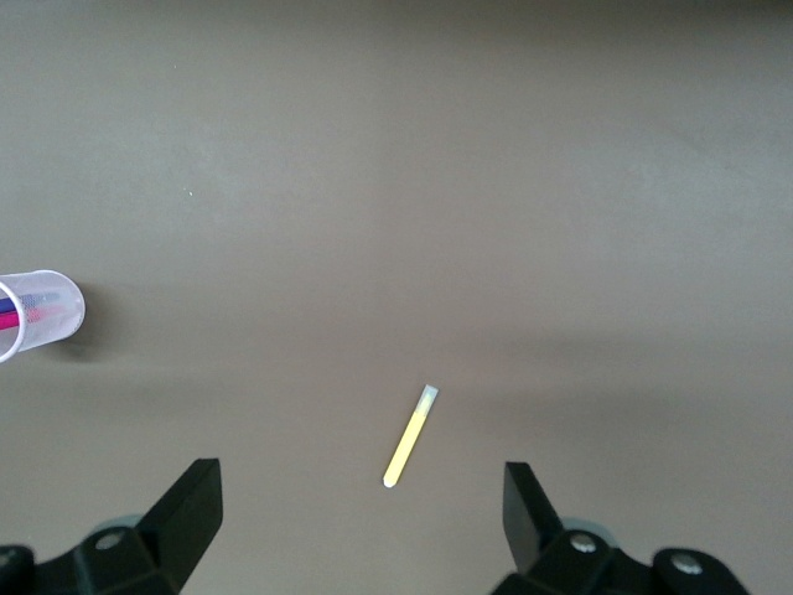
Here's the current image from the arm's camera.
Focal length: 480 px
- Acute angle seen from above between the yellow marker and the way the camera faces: 19 deg
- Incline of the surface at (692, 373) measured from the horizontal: 0 deg
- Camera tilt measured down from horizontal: 84 deg
